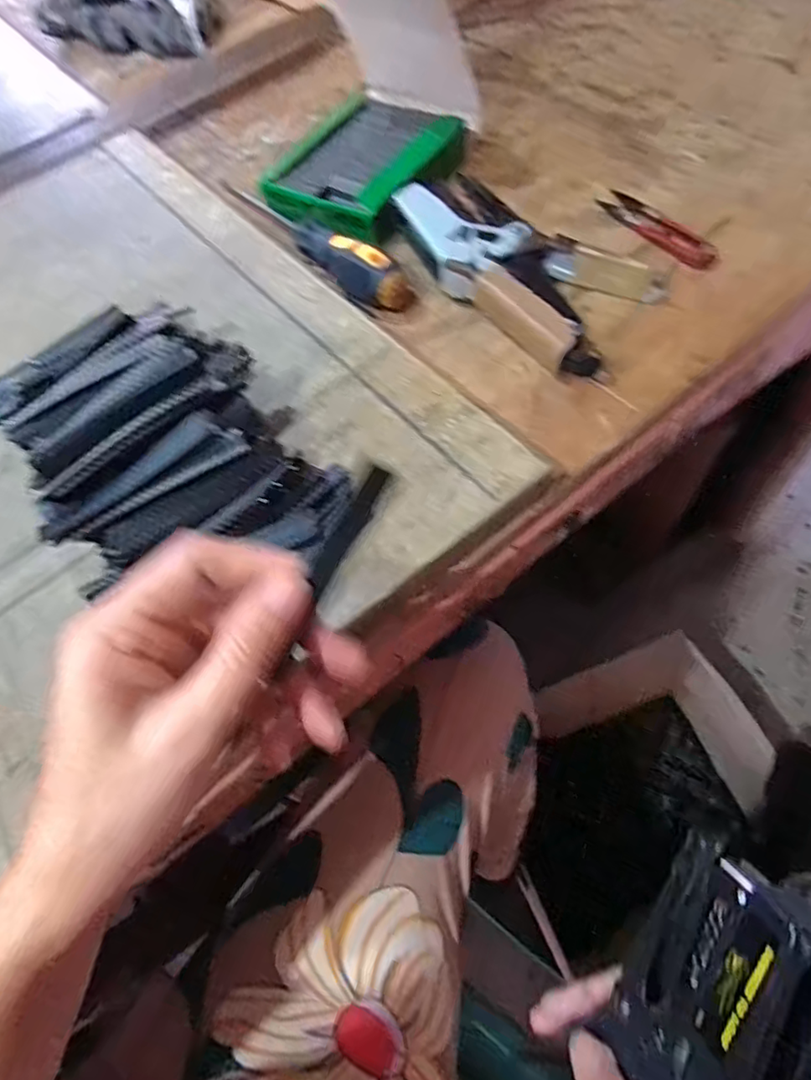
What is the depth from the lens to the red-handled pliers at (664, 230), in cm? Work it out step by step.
Edges: (599, 199), (709, 270)
Real size across the view: about 8.9 cm
Size in pixels = sqrt((709 - 599)^2 + (270 - 199)^2) = 131 px
Focal length: about 610 px
Distance from the camera = focal length * real size / size in pixels = 610 * 8.9 / 131 = 41.4 cm
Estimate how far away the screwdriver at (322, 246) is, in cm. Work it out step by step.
Edges: (226, 184), (413, 305)
Real size across the view: about 15.8 cm
Size in pixels = sqrt((413 - 226)^2 + (305 - 184)^2) = 223 px
Distance from the camera = focal length * real size / size in pixels = 610 * 15.8 / 223 = 43.2 cm
